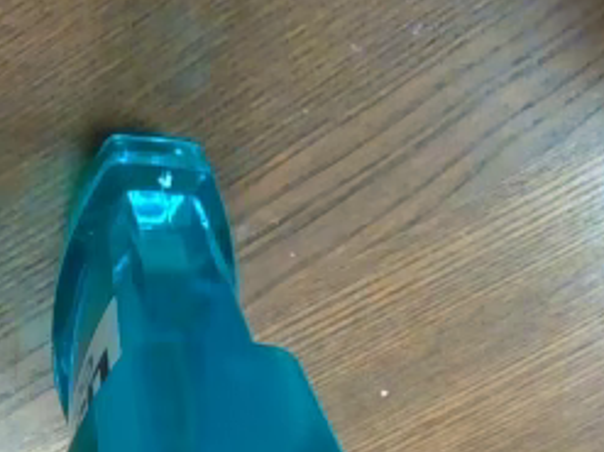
Q1. How much distance separates the camera from the surface at (x=304, y=282)?
[a] 10.4cm [b] 21.3cm
A1. b

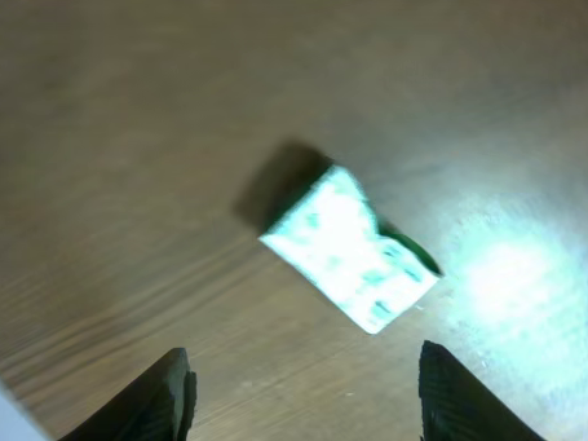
Q2. How much distance separates the camera from the surface at (x=30, y=285)?
[a] 13.9cm [b] 8.1cm [c] 40.5cm [d] 23.7cm
A2. d

